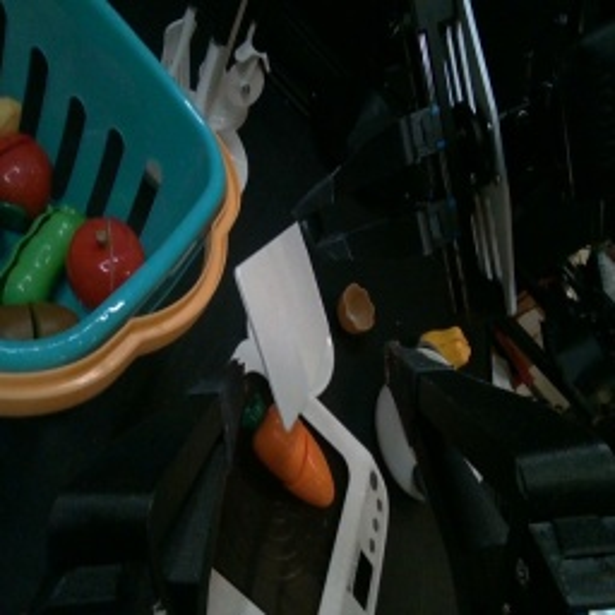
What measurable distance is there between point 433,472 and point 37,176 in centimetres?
29.5

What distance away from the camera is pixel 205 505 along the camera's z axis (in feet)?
0.362

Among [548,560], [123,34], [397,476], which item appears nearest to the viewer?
[548,560]

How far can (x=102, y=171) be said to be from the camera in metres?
0.275

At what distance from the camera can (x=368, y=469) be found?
13.88 inches

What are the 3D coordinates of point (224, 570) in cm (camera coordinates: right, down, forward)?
(-5.1, 13.0, 24.8)

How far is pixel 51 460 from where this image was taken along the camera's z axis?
241 millimetres

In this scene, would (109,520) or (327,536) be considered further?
(327,536)

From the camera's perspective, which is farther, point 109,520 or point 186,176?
point 186,176

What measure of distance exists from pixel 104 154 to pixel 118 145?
14 millimetres

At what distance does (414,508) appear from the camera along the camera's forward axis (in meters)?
0.409

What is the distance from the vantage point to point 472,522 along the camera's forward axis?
0.104 meters

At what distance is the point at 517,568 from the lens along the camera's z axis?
73 millimetres

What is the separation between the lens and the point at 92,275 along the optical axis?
247 mm

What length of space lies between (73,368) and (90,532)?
0.331ft

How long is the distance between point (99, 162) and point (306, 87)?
0.395m

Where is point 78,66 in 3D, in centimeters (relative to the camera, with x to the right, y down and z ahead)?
(-15.1, -12.4, 25.0)

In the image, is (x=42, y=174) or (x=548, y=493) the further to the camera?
(x=42, y=174)

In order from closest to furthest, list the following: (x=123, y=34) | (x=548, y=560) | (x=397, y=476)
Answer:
1. (x=548, y=560)
2. (x=123, y=34)
3. (x=397, y=476)

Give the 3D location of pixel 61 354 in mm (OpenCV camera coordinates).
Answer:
(-99, 13, 152)

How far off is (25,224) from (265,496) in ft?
0.750

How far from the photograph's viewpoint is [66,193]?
0.286 m
